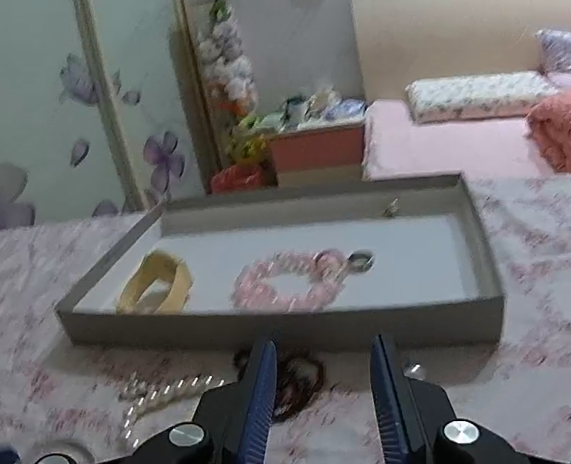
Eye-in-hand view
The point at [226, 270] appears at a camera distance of 40 cm.
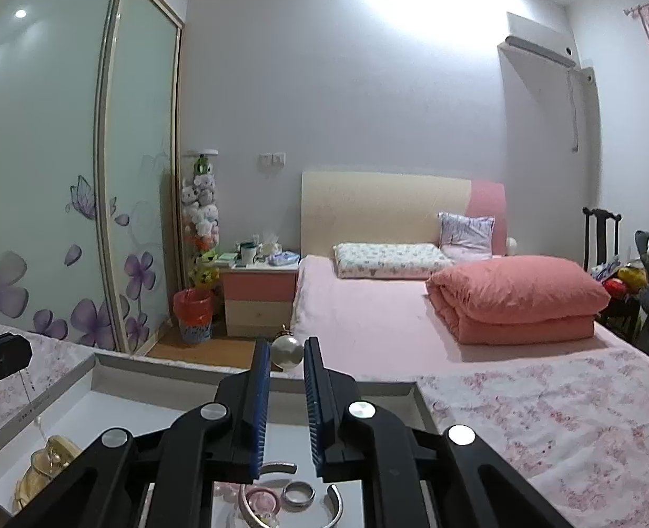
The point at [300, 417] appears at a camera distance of 26 cm.
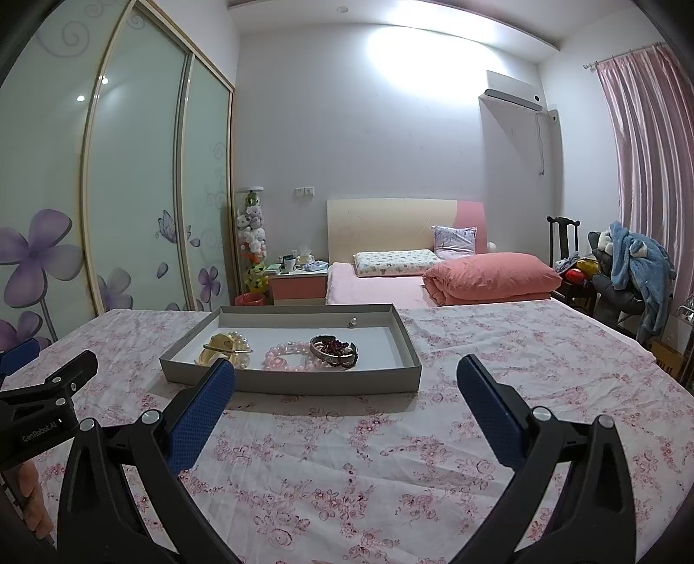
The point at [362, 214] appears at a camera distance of 226 cm.
